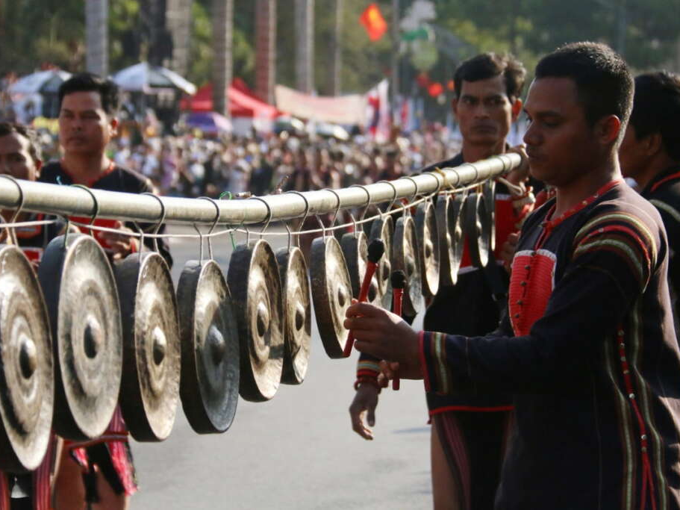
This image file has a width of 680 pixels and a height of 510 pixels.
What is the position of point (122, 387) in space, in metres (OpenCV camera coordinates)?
(-0.44, 0.27, 5.09)

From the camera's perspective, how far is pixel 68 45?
75324 millimetres

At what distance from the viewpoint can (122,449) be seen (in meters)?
9.37

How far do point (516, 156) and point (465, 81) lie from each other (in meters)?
0.37

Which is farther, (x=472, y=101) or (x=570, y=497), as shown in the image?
(x=472, y=101)

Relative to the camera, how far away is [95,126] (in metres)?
9.76

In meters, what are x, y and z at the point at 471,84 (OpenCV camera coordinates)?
(0.53, -0.68, 10.02)

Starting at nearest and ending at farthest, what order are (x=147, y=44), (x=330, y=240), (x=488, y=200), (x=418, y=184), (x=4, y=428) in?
(x=4, y=428) < (x=330, y=240) < (x=418, y=184) < (x=488, y=200) < (x=147, y=44)

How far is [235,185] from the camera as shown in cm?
5580

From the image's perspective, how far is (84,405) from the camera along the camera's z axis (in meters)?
4.80

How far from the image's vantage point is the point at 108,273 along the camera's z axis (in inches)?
195

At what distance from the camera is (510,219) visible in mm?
10231

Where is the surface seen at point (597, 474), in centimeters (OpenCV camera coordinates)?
(56, 48, 545)

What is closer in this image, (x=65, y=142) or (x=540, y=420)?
(x=540, y=420)

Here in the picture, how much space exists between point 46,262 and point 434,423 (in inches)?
190

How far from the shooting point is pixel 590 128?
5.57m

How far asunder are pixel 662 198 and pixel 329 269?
1.22 m

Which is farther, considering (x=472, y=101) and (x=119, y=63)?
(x=119, y=63)

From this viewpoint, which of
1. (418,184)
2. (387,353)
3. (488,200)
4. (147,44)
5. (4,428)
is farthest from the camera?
(147,44)

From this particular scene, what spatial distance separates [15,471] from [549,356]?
4.22 ft

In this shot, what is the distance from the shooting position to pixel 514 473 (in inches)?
224

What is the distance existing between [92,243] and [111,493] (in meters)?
4.68

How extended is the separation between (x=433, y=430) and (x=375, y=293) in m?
2.10
